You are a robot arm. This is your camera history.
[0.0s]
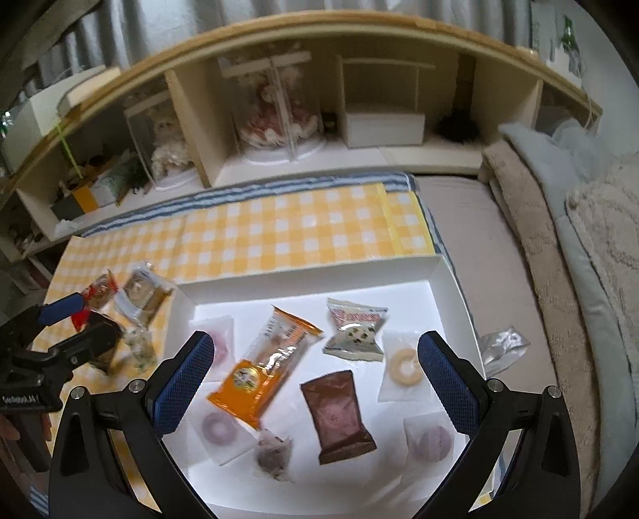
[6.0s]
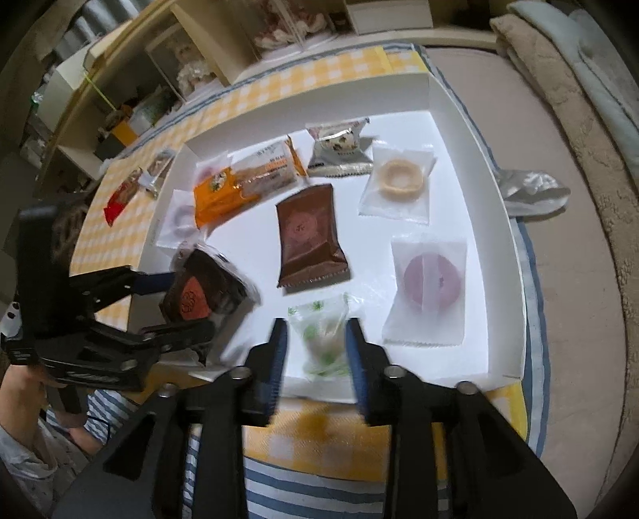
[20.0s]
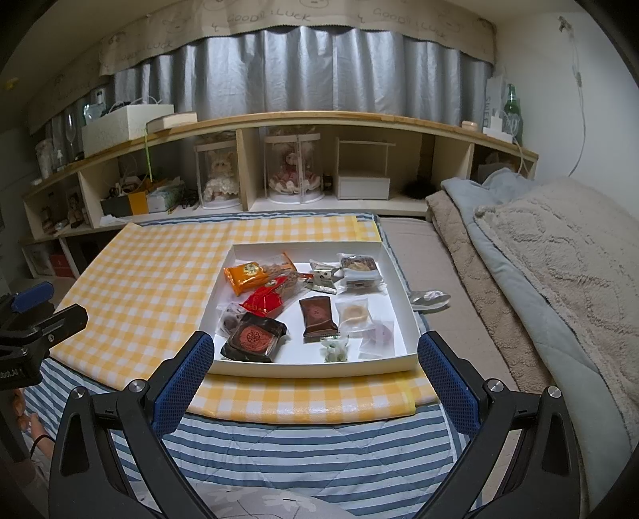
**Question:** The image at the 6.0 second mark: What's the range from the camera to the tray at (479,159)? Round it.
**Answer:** Around 0.13 metres.

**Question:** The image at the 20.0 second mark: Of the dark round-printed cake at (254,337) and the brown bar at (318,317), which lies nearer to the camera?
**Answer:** The closer one is the dark round-printed cake.

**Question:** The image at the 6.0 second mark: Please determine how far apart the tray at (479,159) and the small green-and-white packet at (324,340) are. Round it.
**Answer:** They're about 0.16 metres apart.

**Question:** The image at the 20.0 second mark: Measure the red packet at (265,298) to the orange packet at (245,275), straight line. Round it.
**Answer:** Straight line: 0.07 metres.

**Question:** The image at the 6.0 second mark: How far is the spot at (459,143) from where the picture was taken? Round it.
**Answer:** Estimated at 0.16 metres.

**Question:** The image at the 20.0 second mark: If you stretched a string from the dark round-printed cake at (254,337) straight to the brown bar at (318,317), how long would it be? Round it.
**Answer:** approx 0.10 metres

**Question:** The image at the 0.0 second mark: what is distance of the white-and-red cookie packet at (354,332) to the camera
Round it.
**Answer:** Around 0.23 metres.

